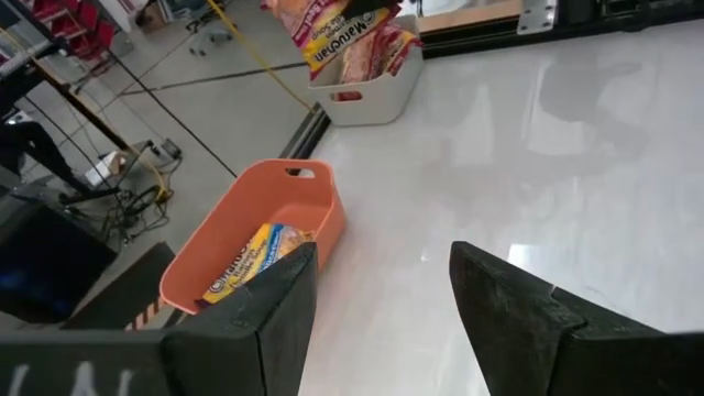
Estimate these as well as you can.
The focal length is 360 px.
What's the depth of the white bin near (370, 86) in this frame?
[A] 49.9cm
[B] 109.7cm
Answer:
A
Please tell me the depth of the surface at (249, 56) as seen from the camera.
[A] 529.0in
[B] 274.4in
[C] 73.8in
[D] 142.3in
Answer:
D
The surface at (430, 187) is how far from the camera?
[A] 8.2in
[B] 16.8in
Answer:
B
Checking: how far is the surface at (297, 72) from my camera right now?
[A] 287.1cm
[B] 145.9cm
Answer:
A
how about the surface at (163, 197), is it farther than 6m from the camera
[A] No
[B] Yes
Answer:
A
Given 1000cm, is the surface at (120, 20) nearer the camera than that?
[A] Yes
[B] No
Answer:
A
